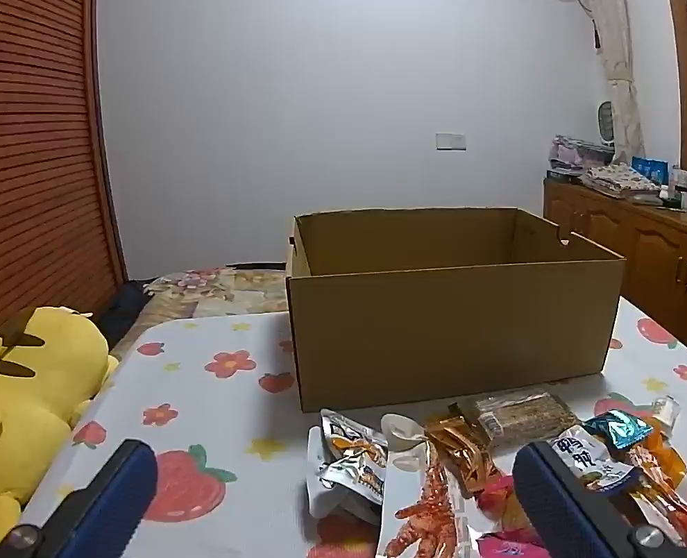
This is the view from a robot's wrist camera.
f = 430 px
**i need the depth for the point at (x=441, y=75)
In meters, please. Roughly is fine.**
2.06 meters

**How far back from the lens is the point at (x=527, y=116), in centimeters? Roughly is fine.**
216 centimeters

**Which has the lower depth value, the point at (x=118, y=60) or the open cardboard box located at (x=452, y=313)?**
the open cardboard box located at (x=452, y=313)

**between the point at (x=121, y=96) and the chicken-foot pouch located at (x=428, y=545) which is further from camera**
the point at (x=121, y=96)

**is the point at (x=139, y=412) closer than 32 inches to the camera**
yes

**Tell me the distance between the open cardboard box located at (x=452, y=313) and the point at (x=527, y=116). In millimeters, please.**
2290 millimeters

